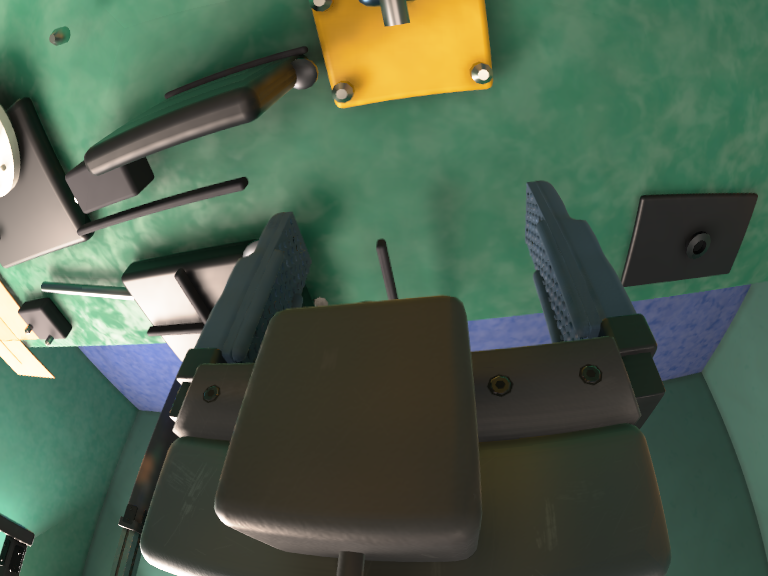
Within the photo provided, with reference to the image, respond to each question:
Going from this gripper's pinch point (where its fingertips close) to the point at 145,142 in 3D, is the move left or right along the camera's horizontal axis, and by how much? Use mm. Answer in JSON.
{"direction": "left", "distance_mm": 142}

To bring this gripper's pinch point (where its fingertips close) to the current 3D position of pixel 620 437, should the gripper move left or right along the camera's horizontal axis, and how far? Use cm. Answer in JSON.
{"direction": "right", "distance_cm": 2.9}

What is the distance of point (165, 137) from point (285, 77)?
0.080 meters

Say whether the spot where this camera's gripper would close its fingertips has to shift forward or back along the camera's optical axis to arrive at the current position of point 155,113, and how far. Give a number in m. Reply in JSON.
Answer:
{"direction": "forward", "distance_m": 0.031}

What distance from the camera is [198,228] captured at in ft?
1.204

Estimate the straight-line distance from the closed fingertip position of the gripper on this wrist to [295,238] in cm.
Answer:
4.8

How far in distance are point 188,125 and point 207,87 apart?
70 millimetres

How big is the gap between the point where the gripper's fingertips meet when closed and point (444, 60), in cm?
15.9

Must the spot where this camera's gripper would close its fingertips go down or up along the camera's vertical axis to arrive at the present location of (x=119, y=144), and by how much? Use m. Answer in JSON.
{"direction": "up", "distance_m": 0.055}

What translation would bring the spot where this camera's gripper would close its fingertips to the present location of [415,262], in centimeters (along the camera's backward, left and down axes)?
(-23.0, -2.1, 0.1)

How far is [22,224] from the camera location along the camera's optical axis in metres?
0.332

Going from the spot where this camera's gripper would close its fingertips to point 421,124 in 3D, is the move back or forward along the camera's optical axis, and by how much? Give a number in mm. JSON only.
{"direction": "forward", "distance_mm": 134}

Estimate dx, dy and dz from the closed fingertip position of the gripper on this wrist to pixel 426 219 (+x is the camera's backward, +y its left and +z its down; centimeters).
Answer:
(-19.5, -2.8, -3.7)

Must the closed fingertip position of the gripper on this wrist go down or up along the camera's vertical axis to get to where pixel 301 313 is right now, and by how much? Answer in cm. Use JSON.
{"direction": "down", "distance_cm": 3.1}

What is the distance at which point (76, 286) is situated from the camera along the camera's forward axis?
1.342 feet

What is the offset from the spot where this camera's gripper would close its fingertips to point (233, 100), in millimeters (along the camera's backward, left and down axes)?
(-4, 83, -63)

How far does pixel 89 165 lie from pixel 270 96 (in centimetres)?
12.4

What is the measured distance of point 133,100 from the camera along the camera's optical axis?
0.271 meters

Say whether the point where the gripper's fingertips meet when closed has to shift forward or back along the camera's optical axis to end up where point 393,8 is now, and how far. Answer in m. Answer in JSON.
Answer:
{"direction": "back", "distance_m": 0.044}

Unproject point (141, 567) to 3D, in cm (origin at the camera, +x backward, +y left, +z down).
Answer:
(-145.1, 136.5, 157.3)
